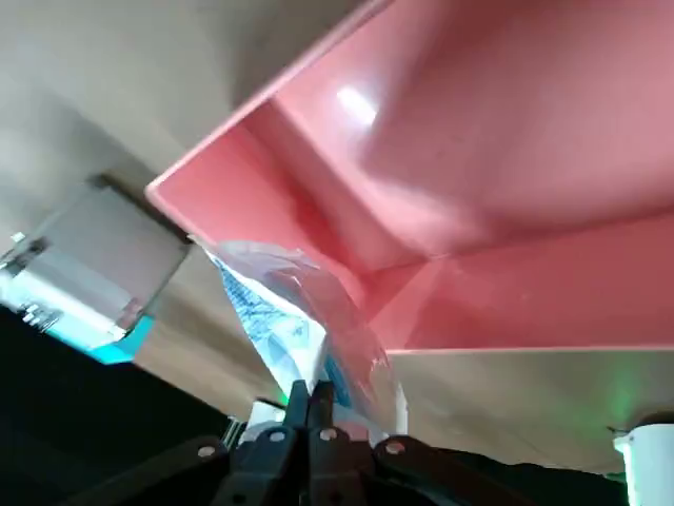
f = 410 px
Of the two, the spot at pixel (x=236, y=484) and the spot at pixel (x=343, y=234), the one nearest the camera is the spot at pixel (x=236, y=484).
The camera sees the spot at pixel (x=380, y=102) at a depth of 28.8 centimeters.
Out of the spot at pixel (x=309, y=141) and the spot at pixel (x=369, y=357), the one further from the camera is the spot at pixel (x=309, y=141).
